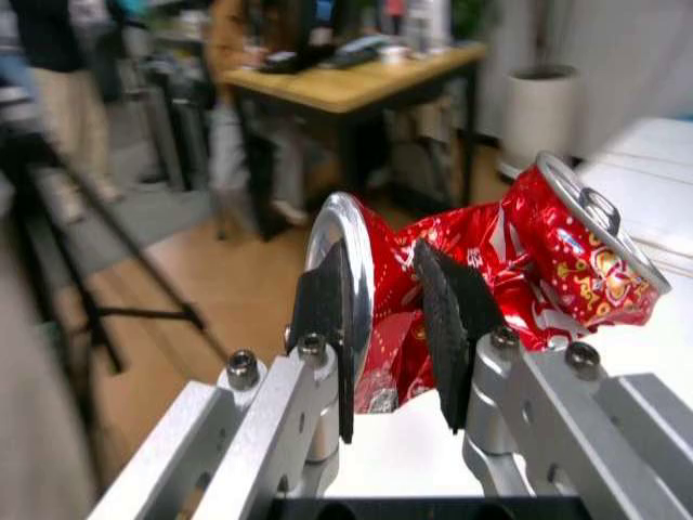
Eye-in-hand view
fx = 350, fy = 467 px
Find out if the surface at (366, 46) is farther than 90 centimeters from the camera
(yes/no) Yes.
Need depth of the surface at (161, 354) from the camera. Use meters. 1.528
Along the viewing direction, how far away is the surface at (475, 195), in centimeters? 216.3
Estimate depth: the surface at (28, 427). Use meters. 0.519
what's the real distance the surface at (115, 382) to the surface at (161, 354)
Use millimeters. 187
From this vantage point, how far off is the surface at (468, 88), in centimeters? 151.9
